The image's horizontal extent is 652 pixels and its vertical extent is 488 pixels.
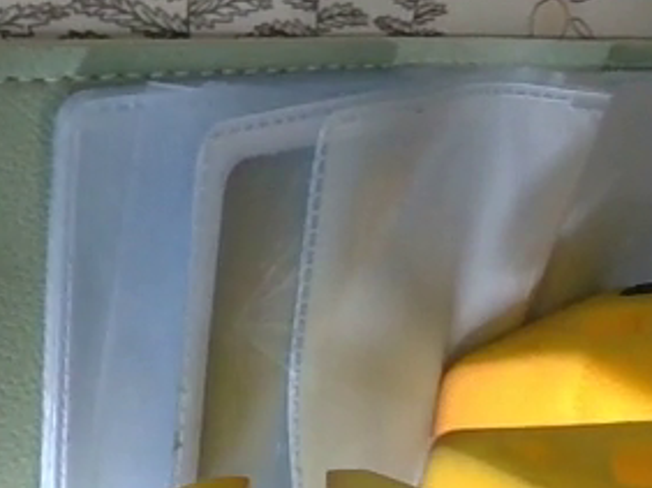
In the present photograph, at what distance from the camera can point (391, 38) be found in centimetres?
11.5

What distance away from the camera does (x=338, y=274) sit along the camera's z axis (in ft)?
0.400

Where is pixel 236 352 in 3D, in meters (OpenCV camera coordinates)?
(-0.012, 0.014, 0.116)

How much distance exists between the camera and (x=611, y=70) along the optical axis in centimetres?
14.6

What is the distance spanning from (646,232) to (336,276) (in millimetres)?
72

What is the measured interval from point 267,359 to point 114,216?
0.101 feet

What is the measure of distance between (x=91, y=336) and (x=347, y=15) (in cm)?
5.0

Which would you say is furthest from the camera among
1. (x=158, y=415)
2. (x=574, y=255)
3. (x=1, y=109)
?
(x=574, y=255)

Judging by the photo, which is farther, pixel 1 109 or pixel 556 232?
pixel 556 232

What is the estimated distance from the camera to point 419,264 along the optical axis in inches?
5.14

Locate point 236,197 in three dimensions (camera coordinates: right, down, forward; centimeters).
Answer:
(-1.1, -0.6, 10.9)

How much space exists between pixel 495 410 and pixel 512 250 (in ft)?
0.081

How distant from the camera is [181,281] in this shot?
10.8cm

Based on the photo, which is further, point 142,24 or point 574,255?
point 574,255

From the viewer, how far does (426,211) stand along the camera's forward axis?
128 millimetres

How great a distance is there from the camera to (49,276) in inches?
3.87

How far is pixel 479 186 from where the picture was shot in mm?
134

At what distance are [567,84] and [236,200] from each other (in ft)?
0.196

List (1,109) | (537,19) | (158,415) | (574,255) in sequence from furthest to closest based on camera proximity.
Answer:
(574,255), (537,19), (158,415), (1,109)

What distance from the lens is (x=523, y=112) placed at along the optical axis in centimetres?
13.4

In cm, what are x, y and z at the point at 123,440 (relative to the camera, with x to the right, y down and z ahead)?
(-2.5, 2.4, 11.1)
